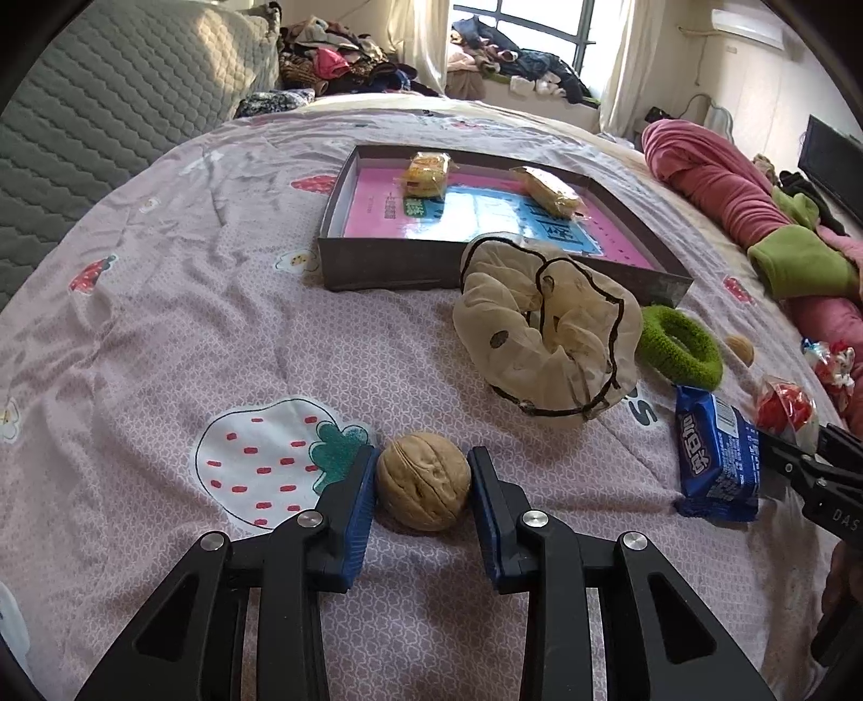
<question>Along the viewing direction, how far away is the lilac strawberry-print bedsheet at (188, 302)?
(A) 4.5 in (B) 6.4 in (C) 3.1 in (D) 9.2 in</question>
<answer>(B)</answer>
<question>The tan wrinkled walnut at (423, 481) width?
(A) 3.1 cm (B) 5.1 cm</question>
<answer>(A)</answer>
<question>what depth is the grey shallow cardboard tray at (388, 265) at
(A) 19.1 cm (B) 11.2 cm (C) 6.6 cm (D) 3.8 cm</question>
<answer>(A)</answer>
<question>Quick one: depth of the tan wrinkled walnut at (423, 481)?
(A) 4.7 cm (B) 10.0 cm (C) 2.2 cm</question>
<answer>(B)</answer>
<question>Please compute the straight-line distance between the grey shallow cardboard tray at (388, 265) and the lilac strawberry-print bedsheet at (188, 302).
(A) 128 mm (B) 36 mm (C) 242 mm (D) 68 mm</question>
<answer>(A)</answer>
